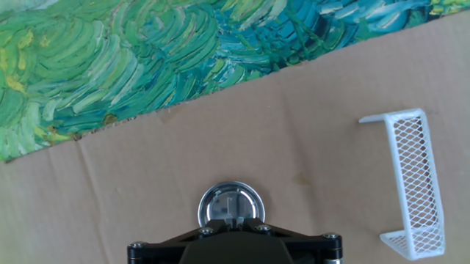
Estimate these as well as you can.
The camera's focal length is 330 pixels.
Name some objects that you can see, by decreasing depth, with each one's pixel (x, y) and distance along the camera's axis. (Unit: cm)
1. round metal bowl: [228, 202]; 30.8 cm
2. white metal mesh shelf: [422, 235]; 30.7 cm

